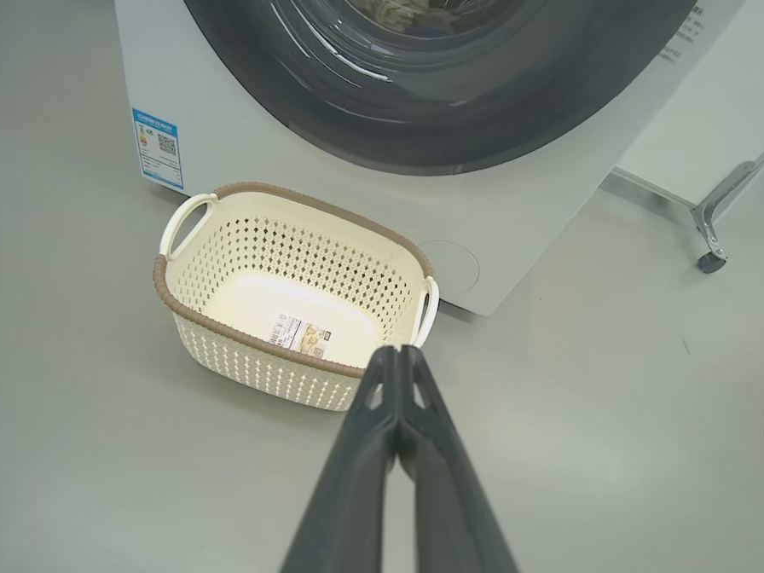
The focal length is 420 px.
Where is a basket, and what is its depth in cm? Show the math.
Position in the image: (364, 257)
Edge pixels: (255, 389), (326, 204)
Size in pixels = sqrt((326 - 255)**2 + (389 - 204)**2) = 198 px
Physical size ~ 24.4 cm
Depth = focal length * physical size / size in pixels = 420 * 24.4 / 198 = 51.8 cm
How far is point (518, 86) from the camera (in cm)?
37.7
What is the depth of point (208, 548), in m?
0.39
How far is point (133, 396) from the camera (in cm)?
45.9
